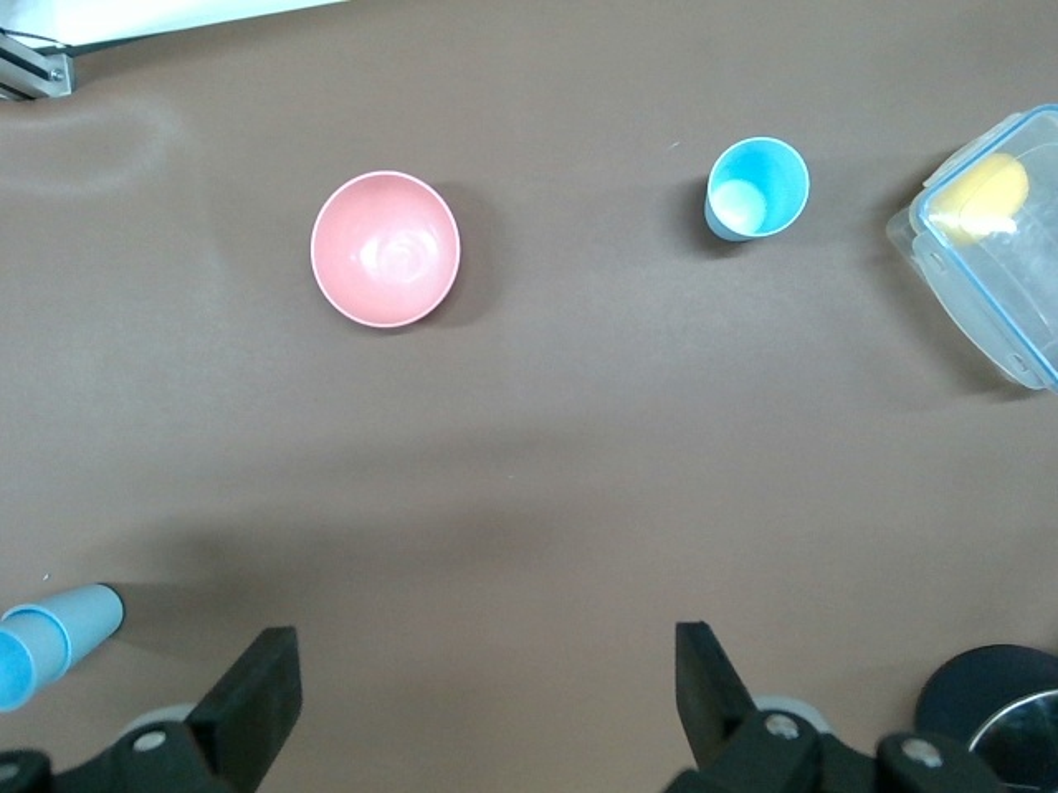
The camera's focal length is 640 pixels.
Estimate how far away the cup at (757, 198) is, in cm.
55.0
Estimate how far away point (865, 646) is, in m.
0.591
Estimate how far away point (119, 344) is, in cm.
64.9
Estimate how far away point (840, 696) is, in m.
0.596
